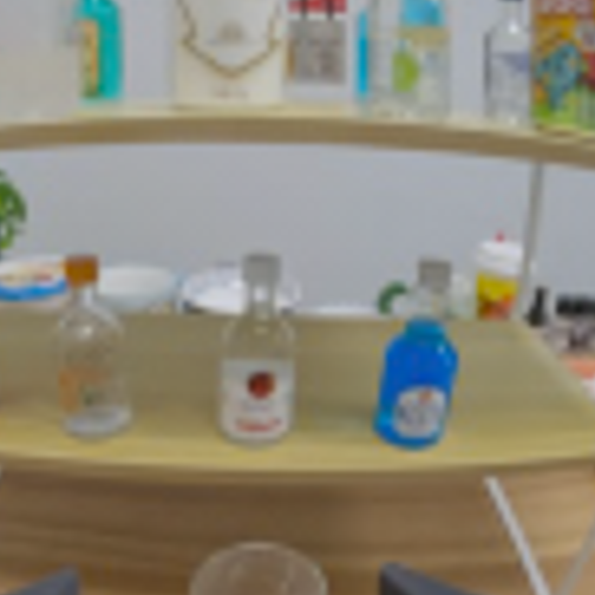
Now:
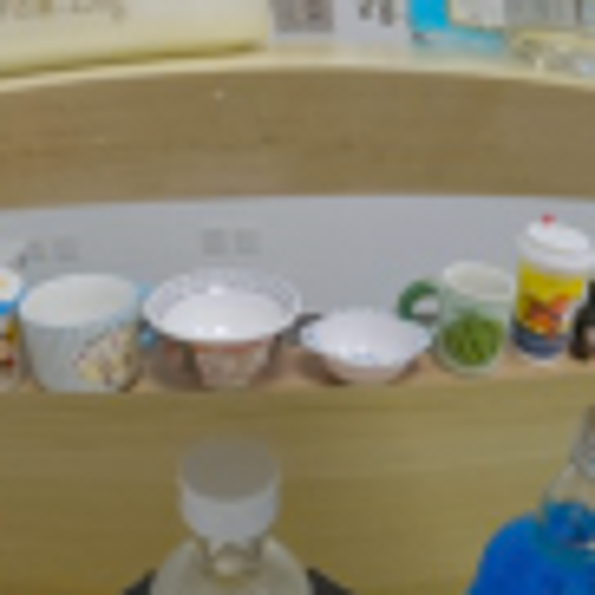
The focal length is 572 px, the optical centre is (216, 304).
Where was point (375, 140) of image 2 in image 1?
[304, 133]
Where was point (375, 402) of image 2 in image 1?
[343, 324]
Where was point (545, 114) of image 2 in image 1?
[344, 126]
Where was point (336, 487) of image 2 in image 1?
[315, 358]
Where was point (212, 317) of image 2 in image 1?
[232, 301]
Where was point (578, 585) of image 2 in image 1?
[431, 352]
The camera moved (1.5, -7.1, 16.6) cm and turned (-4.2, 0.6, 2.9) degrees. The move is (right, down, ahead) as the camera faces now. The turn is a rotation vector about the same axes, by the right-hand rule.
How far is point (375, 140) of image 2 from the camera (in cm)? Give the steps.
In image 1: (304, 133)
Lens distortion: too large to triangulate
Depth: about 4.5 cm
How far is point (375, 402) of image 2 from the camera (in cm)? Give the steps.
In image 1: (343, 324)
Lens distortion: too large to triangulate
Depth: about 27.8 cm
